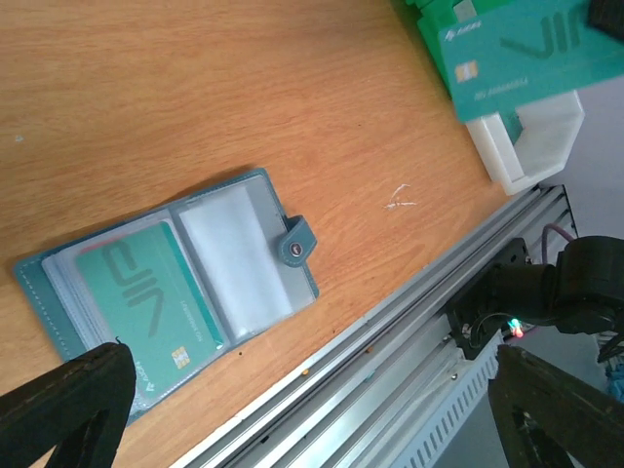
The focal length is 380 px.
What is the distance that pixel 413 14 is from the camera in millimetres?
430

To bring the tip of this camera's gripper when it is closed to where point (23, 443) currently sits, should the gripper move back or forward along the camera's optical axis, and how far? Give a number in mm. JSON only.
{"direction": "back", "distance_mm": 34}

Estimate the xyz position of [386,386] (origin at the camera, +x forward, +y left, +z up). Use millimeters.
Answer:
(337, -69, -138)

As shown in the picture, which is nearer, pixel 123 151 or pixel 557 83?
pixel 557 83

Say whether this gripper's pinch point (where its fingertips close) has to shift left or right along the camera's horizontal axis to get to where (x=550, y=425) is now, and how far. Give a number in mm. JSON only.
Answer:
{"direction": "right", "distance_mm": 45}

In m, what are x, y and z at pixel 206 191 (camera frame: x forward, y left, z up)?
(0.244, 0.066, 0.025)

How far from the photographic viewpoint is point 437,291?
398 mm

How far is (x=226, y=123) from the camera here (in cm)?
27.0

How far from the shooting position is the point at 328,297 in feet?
1.014

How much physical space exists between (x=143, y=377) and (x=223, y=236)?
92 millimetres

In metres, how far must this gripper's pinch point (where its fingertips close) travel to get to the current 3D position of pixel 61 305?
0.158

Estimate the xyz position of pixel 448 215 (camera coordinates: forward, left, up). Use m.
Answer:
(0.427, -0.156, 0.017)

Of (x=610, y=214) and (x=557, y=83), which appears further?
(x=610, y=214)

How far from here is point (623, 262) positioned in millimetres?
341

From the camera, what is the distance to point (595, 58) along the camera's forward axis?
0.622 ft

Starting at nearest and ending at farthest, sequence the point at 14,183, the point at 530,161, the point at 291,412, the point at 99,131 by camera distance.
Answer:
the point at 14,183 < the point at 99,131 < the point at 291,412 < the point at 530,161

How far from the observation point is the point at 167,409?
0.225 m

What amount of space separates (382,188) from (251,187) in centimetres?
15.6

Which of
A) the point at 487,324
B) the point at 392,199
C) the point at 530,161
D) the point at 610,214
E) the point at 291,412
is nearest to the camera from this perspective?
the point at 291,412

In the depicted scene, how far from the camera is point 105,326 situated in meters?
0.197

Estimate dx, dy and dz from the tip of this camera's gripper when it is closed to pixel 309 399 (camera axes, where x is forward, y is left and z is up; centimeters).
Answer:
(19.8, 0.0, -9.6)

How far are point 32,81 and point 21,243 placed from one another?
8.7 cm

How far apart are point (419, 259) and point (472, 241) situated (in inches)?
4.20

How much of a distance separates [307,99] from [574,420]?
29.5 cm

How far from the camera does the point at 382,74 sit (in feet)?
1.259

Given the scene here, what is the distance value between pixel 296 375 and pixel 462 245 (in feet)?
0.851

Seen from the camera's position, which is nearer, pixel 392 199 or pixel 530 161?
pixel 392 199
